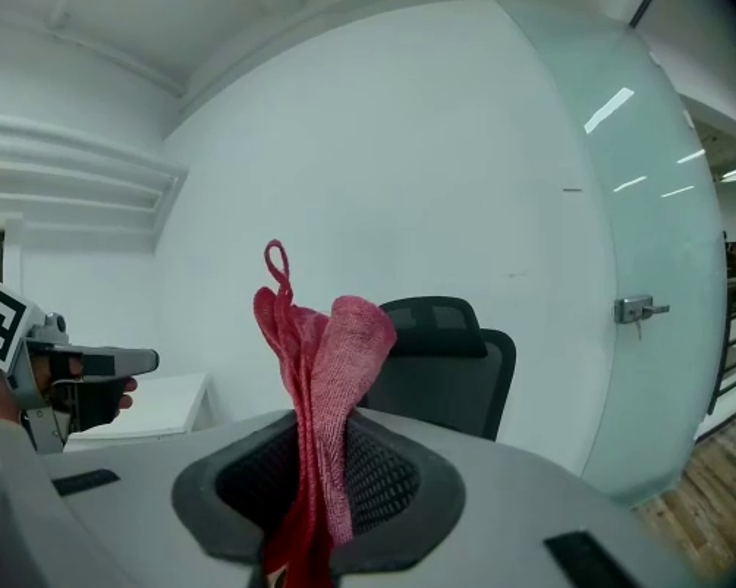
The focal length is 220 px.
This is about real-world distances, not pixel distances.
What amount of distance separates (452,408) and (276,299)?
675 mm

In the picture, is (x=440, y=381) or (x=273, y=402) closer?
(x=440, y=381)

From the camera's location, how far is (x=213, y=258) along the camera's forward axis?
3.306 feet

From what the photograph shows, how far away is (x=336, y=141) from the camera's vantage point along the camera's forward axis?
811mm

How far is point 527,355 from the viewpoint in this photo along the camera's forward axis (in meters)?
0.70

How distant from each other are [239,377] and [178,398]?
34.2 cm

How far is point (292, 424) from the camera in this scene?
8.1 cm

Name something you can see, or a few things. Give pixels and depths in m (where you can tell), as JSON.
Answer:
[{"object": "chair", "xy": [447, 359], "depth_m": 0.654}, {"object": "metal handle", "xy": [637, 311]}]

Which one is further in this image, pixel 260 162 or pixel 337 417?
pixel 260 162

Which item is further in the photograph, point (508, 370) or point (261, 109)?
point (261, 109)

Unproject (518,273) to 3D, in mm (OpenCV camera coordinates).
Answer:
(508, -69, 697)

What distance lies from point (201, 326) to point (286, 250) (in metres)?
0.75

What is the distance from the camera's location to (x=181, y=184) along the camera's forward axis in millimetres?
1057

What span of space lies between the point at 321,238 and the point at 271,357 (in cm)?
59.0

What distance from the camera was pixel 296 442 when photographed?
8.3cm

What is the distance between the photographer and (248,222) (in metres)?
0.94

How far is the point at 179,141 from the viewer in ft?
3.46

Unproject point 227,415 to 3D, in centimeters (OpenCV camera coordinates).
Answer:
(-81.5, 74.1, 105.4)
